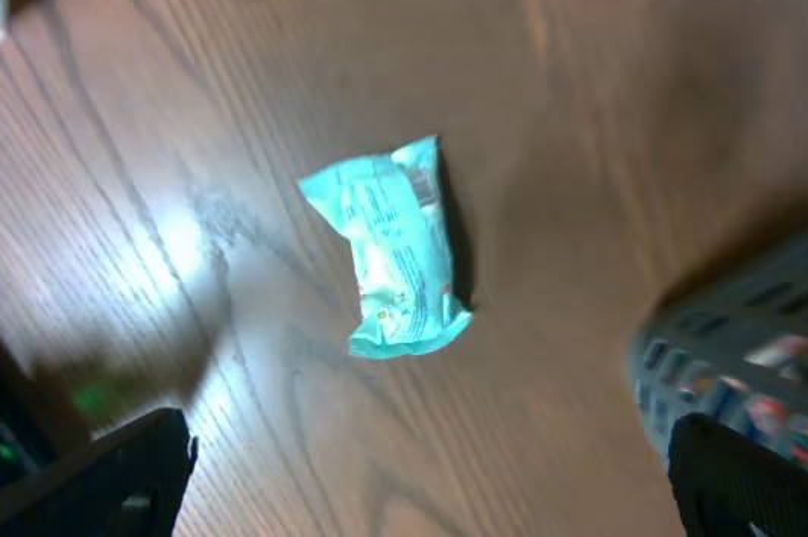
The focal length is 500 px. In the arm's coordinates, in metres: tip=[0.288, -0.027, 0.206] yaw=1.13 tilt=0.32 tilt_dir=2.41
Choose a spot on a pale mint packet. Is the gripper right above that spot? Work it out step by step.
Pale mint packet: pixel (372, 193)
Spot straight below the gripper: (397, 279)
Offset right in the image ≈ -0.013 m
Offset up in the image ≈ 0.045 m
Image right, in the arm's axes = (cos(yaw), sin(yaw)) = (cos(1.13), sin(1.13)) = (0.427, 0.904)
Image up, in the arm's axes = (-sin(yaw), cos(yaw)) = (-0.904, 0.427)
Move = offset right × image right + offset up × image up = -0.013 × (0.427, 0.904) + 0.045 × (-0.904, 0.427) = (-0.046, 0.007) m
Target = tip + move = (0.288, -0.027) + (-0.046, 0.007) = (0.242, -0.020) m
Distance to move = √((-0.046)² + 0.007²) = 0.047 m
Lined up (within 0.02 m)? 0.047 ≥ 0.02, so no
